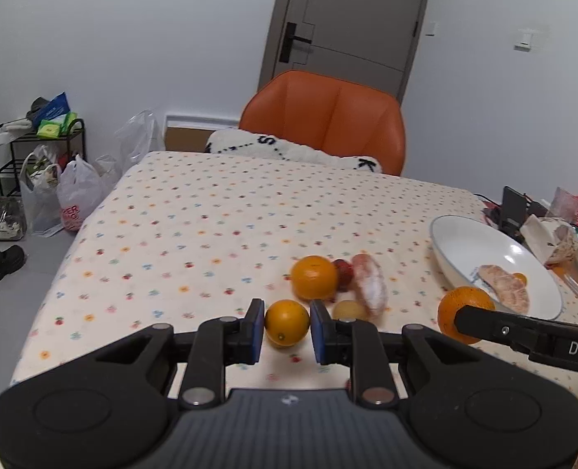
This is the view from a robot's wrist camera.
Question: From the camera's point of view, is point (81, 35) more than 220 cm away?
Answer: no

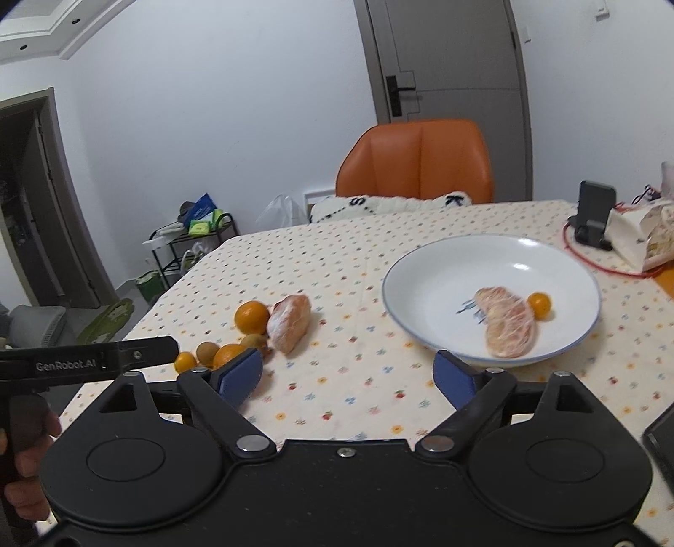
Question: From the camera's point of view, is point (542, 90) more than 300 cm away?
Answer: no

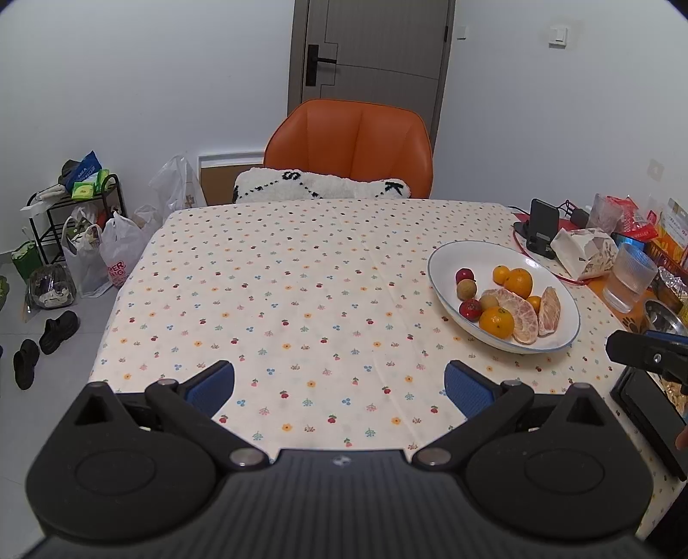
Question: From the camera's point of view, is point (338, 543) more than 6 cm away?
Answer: no

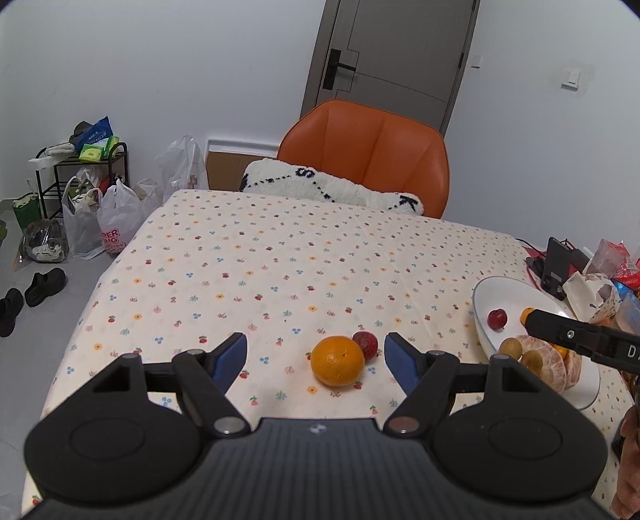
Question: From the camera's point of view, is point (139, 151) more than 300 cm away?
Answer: no

